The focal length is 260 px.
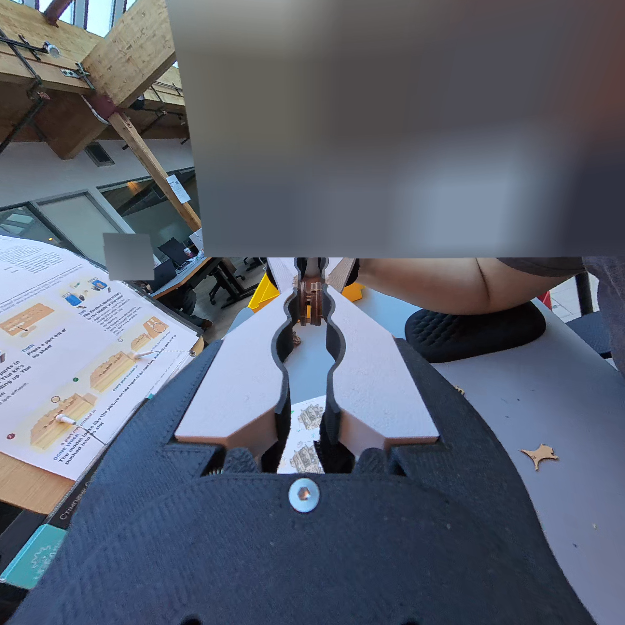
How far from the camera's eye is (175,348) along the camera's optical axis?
1.648 feet

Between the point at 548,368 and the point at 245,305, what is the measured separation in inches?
131.39

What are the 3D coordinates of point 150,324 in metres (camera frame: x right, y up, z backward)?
(-0.308, -0.022, -0.499)

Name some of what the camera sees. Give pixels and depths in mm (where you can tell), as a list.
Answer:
- instruction sheet [67, 355]: 386 mm
- small wooden assembly [310, 304]

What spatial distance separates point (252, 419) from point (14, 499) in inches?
16.49

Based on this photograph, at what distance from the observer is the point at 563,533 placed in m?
0.21

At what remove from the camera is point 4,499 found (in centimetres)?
28.2

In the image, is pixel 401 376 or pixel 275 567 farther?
pixel 401 376

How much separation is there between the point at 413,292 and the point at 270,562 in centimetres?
35.6

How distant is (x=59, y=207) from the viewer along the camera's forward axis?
401.1cm

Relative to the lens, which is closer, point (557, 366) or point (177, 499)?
point (177, 499)

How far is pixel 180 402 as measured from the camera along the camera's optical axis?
0.07m

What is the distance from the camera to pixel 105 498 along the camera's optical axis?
53 mm

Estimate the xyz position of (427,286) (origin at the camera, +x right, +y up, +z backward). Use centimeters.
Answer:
(15.4, 3.5, -35.2)

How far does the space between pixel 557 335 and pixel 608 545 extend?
226 mm

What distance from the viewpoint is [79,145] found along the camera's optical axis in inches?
161.61

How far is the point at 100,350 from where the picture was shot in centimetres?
41.8

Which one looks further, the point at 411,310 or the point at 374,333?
the point at 411,310
